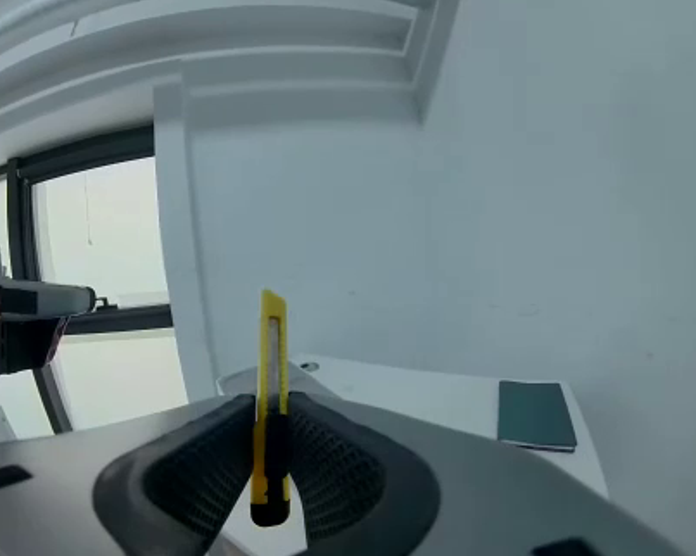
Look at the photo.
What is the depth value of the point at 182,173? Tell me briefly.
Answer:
About 27.4 in from the camera.
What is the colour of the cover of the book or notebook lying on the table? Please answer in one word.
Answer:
Green
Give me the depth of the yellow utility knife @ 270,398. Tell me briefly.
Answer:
Around 4.3 in.
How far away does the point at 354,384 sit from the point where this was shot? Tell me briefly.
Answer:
Close to 27.4 in.
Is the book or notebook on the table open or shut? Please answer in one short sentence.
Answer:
It is shut.
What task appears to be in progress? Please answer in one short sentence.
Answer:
The gripper is holding a utility knife, apparently to move it.
